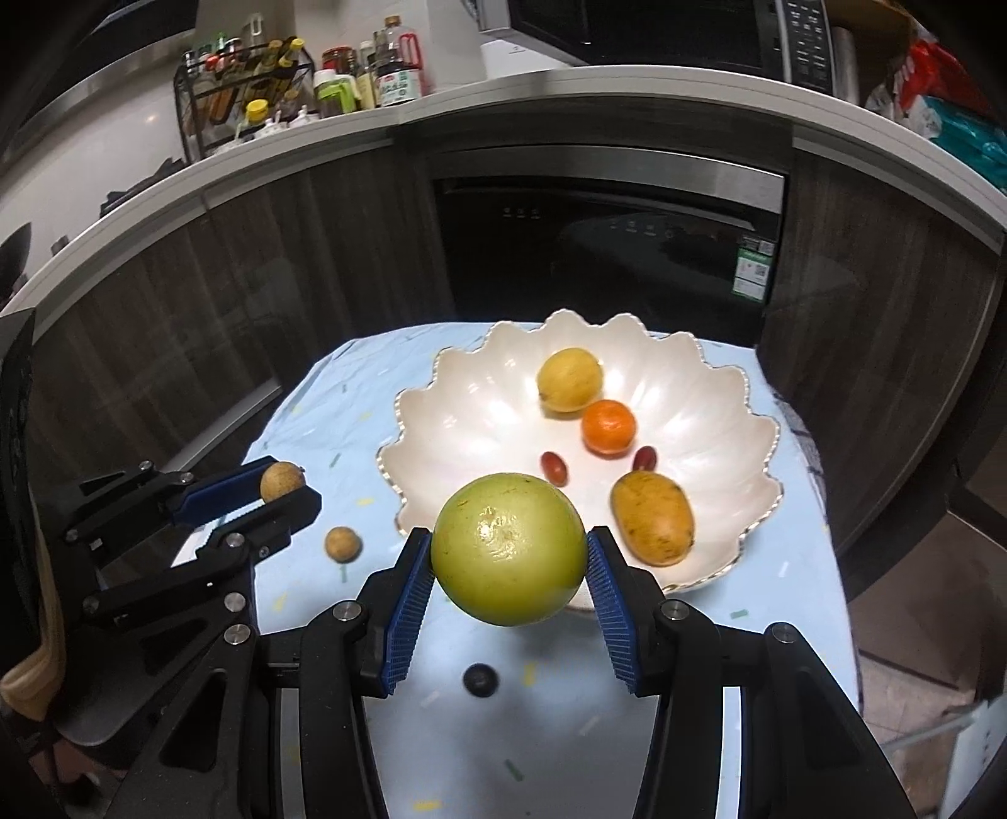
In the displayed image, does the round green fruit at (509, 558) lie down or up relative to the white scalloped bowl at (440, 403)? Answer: down
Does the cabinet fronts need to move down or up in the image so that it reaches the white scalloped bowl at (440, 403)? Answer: down
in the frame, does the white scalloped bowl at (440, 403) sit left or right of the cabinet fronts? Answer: right
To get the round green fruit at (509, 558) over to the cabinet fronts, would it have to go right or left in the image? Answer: left
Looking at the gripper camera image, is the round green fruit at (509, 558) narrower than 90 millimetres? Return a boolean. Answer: true
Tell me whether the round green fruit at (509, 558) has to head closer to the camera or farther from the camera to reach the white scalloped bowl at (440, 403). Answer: farther
